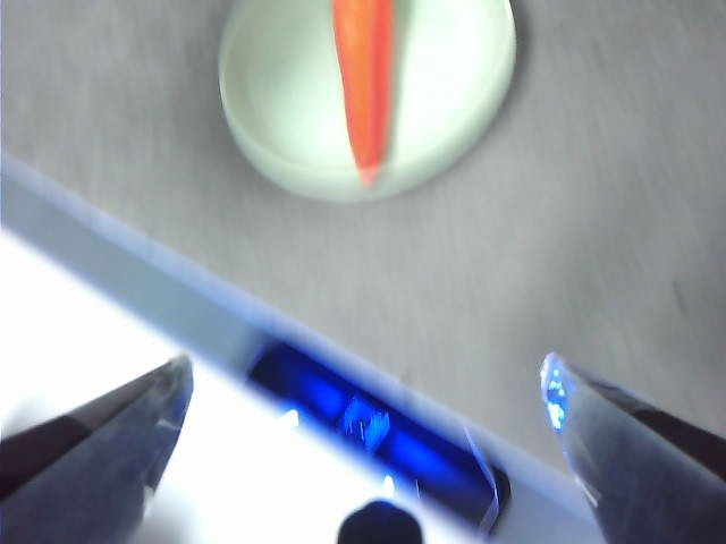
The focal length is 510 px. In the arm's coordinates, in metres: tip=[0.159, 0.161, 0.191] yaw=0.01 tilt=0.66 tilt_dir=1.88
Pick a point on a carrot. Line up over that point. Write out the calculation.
Carrot: pixel (361, 22)
Going straight down, the gripper lands at: (438, 389)
Gap right in the image ~ -0.043 m
Gap up in the image ~ 0.237 m
Image right, in the arm's axes = (cos(yaw), sin(yaw)) = (cos(0.01), sin(0.01)) = (1.000, 0.010)
Image up, in the arm's axes = (-sin(yaw), cos(yaw)) = (-0.010, 1.000)
Move = gap right * image right + gap up * image up = -0.043 * (1.000, 0.010) + 0.237 * (-0.010, 1.000) = (-0.045, 0.237) m
New position = tip + move = (0.159, 0.161) + (-0.045, 0.237) = (0.114, 0.398) m
Length of the move = sqrt((-0.045)**2 + 0.237**2) = 0.241 m
Lined up before the move (within 0.02 m)? 0.241 >= 0.02, so no
